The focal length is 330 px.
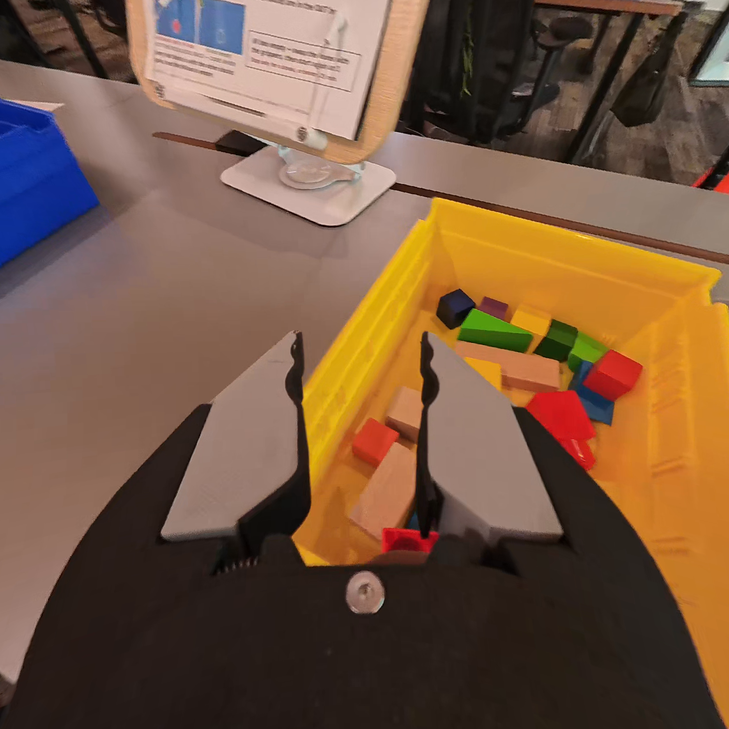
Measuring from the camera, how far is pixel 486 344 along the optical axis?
0.310 metres

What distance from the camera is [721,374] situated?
19.0cm

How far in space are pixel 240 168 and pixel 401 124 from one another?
1268mm

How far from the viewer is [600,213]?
450 millimetres

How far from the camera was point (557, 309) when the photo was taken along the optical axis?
30.4cm

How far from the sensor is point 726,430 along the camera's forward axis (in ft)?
0.561

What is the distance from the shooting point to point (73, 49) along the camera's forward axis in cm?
324.9

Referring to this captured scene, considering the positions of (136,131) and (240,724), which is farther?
(136,131)

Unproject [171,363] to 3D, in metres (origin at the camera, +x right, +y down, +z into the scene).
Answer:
(-0.182, -0.001, 0.312)

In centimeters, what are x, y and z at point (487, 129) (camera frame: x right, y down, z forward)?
(48.9, -93.5, 132.2)

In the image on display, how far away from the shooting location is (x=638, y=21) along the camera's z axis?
1649 millimetres

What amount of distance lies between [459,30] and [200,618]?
5.239 ft

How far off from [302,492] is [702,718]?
2.65 inches

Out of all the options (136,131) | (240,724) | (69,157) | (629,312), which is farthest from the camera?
(136,131)

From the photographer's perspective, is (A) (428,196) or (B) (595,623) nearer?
(B) (595,623)

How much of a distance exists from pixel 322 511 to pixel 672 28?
7.777ft

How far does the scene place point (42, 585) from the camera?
8.49 inches

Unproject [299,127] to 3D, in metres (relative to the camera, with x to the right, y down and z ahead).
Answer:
(-0.062, -0.223, 0.312)

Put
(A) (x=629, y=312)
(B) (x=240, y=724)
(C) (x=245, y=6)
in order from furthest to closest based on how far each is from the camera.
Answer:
(C) (x=245, y=6) → (A) (x=629, y=312) → (B) (x=240, y=724)

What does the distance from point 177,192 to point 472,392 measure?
0.546 metres

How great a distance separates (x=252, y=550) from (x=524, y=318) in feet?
1.002

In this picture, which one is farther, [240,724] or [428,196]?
[428,196]

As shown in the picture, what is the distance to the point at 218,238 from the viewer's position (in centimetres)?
41.7
